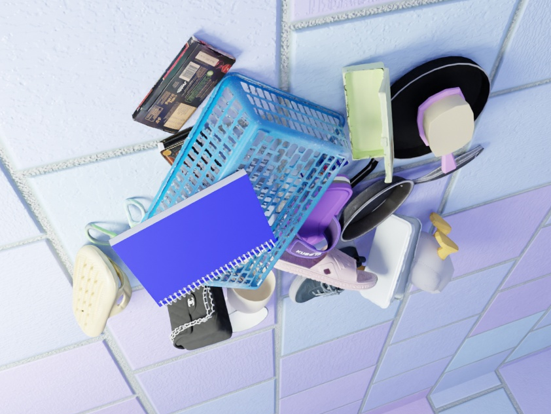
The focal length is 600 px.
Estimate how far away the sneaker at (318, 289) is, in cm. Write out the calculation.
Edges: (296, 302), (364, 256)
Real span across the line of sight ≈ 19.1 cm
Apparent span = √((364 − 296)² + (302 − 256)²) = 82 px
Distance = focal length × real span ÷ apparent span = 600 × 19.1 ÷ 82 = 139.8 cm
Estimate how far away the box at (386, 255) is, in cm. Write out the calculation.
Edges: (402, 215), (379, 307)
Real span across the line of sight ≈ 20.8 cm
Apparent span = √((402 − 379)² + (307 − 215)²) = 95 px
Distance = focal length × real span ÷ apparent span = 600 × 20.8 ÷ 95 = 131.4 cm
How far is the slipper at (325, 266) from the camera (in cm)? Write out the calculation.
Edges: (282, 254), (376, 282)
Real span across the line of sight ≈ 20.7 cm
Apparent span = √((376 − 282)² + (282 − 254)²) = 98 px
Distance = focal length × real span ÷ apparent span = 600 × 20.7 ÷ 98 = 126.7 cm
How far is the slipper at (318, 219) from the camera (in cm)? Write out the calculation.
Edges: (349, 180), (300, 257)
Real span across the line of sight ≈ 17.3 cm
Apparent span = √((349 − 300)² + (257 − 180)²) = 91 px
Distance = focal length × real span ÷ apparent span = 600 × 17.3 ÷ 91 = 114.1 cm
